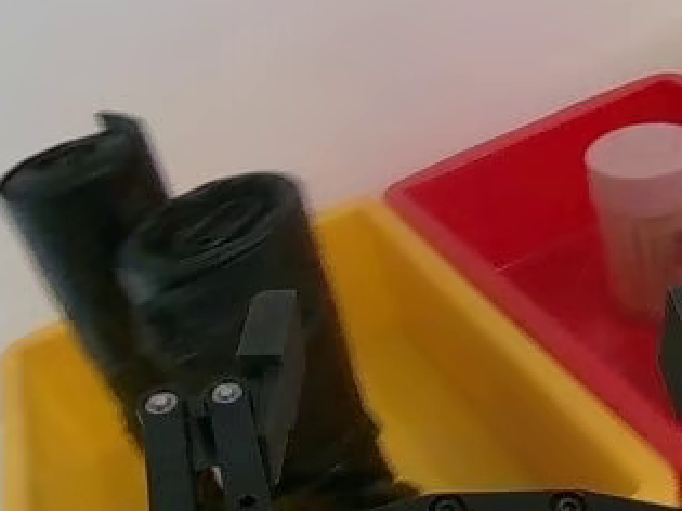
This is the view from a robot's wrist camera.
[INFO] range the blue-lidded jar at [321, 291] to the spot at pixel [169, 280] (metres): no blue-lidded jar in view
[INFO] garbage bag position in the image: [213, 245]
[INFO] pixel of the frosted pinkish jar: [644, 213]
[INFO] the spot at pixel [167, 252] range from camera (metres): 0.214
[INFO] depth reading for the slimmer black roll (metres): 0.274
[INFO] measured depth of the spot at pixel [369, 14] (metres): 0.463
